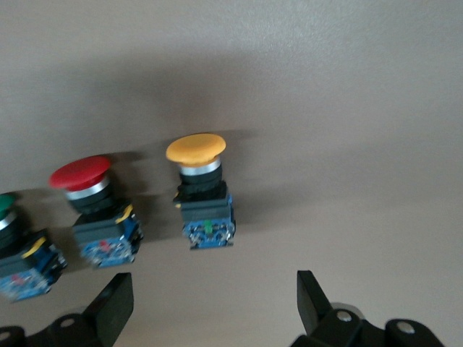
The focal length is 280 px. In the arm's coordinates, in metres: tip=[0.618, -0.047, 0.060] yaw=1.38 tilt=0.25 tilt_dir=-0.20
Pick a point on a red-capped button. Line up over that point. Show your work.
Red-capped button: at (82, 173)
Where the gripper would land: (217, 235)
Offset right in the picture: about -0.089 m
Offset up in the picture: about 0.050 m
Picture right, in the arm's axes = (cos(yaw), sin(yaw)) = (cos(1.38), sin(1.38)) = (0.190, 0.982)
Picture up, in the arm's axes = (-sin(yaw), cos(yaw)) = (-0.982, 0.190)
Move = offset right * picture right + offset up * picture up = -0.089 * (0.190, 0.982) + 0.050 * (-0.982, 0.190) = (-0.066, -0.078) m
Goal = tip + move = (0.618, -0.047) + (-0.066, -0.078) = (0.552, -0.125) m
Distance to move = sqrt((-0.066)^2 + (-0.078)^2) = 0.102 m
Already lined up (within 0.02 m)? 0.102 >= 0.02, so no
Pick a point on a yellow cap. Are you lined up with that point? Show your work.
Yellow cap: at (198, 150)
Where the gripper would land: (217, 235)
Offset right in the picture: about -0.010 m
Offset up in the picture: about 0.064 m
Picture right, in the arm's axes = (cos(yaw), sin(yaw)) = (cos(1.38), sin(1.38)) = (0.190, 0.982)
Picture up, in the arm's axes = (-sin(yaw), cos(yaw)) = (-0.982, 0.190)
Move = offset right * picture right + offset up * picture up = -0.010 * (0.190, 0.982) + 0.064 * (-0.982, 0.190) = (-0.065, 0.002) m
Goal = tip + move = (0.618, -0.047) + (-0.065, 0.002) = (0.553, -0.045) m
Distance to move = sqrt((-0.065)^2 + 0.002^2) = 0.065 m
Lined up (within 0.02 m)? 0.065 >= 0.02, so no
